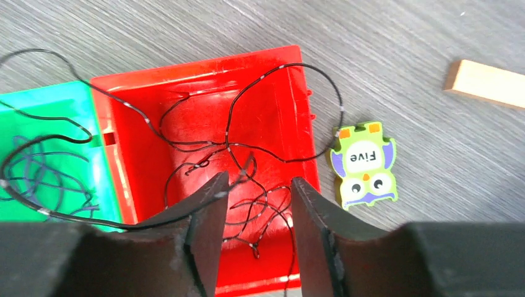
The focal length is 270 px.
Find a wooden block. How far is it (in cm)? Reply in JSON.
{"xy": [481, 81], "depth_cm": 22.1}
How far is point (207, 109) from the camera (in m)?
0.226
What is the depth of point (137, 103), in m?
0.168
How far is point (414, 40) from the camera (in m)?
0.228
